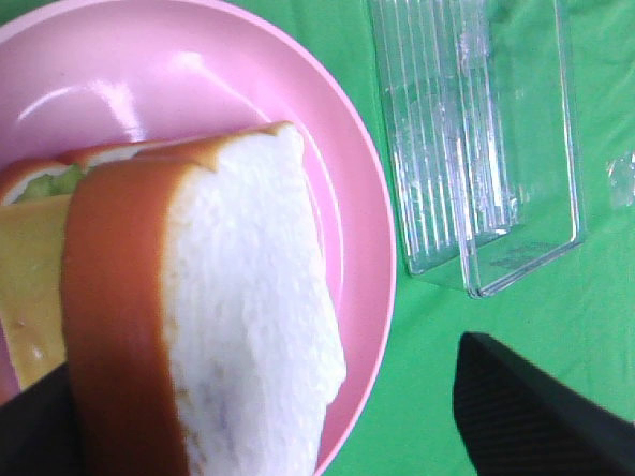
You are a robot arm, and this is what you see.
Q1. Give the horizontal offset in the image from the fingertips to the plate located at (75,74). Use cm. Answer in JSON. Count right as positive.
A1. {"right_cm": -7.4}

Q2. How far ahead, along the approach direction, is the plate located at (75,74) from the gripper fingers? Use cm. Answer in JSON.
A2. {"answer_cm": 9.5}

